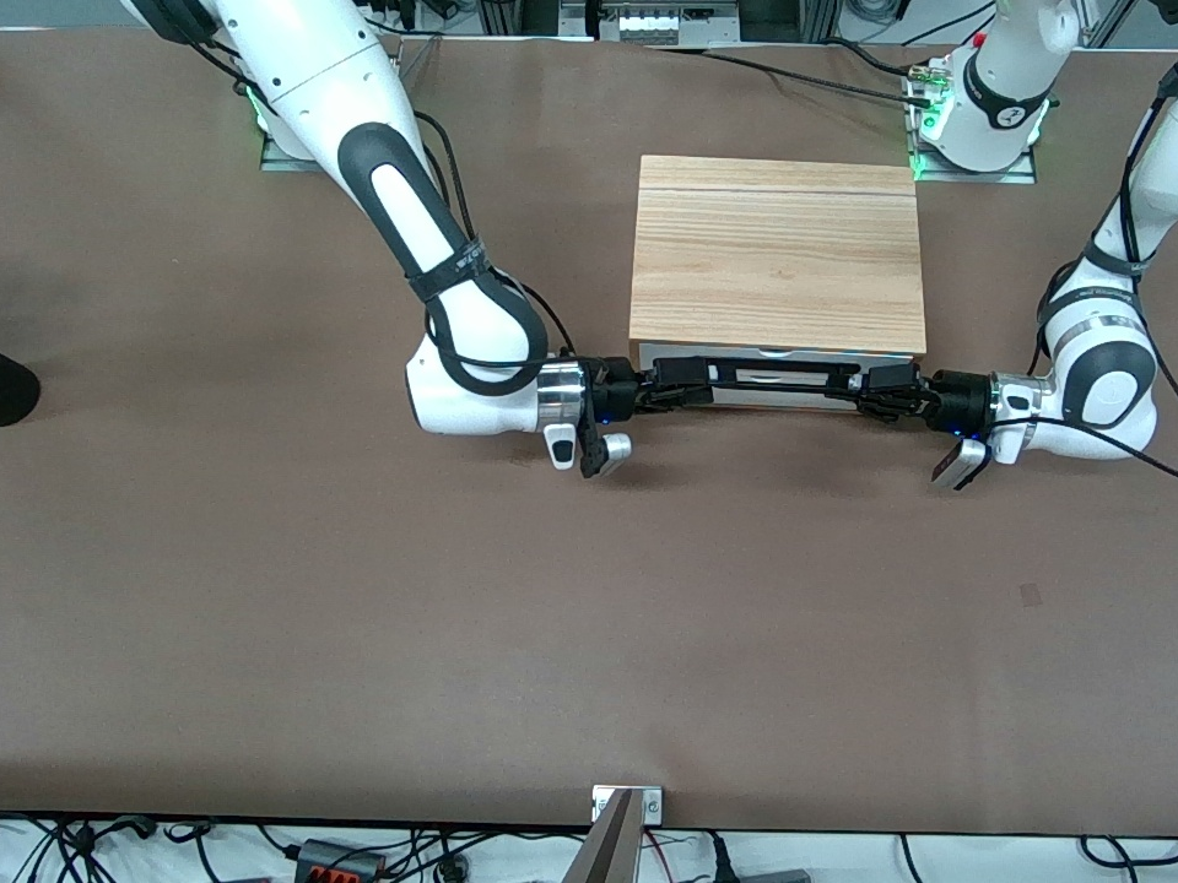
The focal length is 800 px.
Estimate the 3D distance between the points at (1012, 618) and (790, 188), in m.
0.621
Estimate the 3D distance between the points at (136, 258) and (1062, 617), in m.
1.418
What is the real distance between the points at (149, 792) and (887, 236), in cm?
112.2
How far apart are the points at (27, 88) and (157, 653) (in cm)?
97.6
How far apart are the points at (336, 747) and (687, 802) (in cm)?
43.5
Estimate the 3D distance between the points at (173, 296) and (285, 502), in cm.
38.1
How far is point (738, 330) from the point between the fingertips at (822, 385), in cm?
12.8
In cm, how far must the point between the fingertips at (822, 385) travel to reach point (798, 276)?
13.4
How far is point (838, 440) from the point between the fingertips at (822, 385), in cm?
17.3
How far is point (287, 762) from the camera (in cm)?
98.2
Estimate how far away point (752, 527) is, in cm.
108.2
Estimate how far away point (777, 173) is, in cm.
100.4
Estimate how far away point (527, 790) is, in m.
0.971
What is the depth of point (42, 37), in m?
1.348
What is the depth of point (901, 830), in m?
0.958
